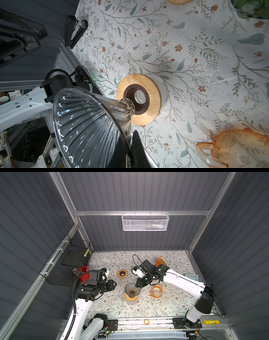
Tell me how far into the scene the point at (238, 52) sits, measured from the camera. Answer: around 7.2 inches
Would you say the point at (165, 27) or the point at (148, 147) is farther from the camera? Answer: the point at (148, 147)
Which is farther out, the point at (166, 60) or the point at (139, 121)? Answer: the point at (166, 60)
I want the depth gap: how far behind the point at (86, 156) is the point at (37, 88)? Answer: around 6.0 inches
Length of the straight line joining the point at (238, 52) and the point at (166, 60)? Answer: around 5.2 inches
